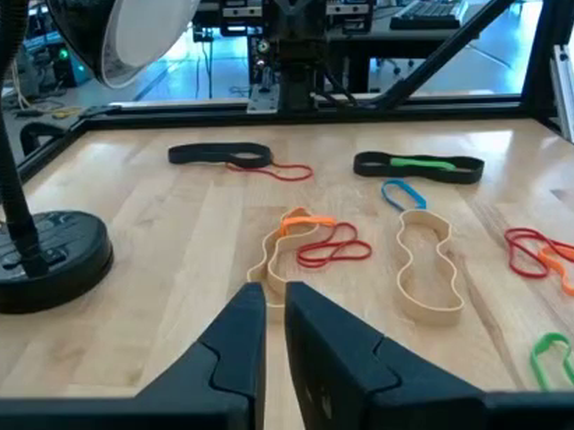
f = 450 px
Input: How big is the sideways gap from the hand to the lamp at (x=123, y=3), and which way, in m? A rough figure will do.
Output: 0.07 to the left
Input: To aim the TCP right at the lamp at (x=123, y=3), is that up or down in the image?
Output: up
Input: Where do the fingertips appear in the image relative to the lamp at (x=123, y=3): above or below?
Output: below
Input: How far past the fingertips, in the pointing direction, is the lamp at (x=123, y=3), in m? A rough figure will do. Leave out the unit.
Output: 0.18
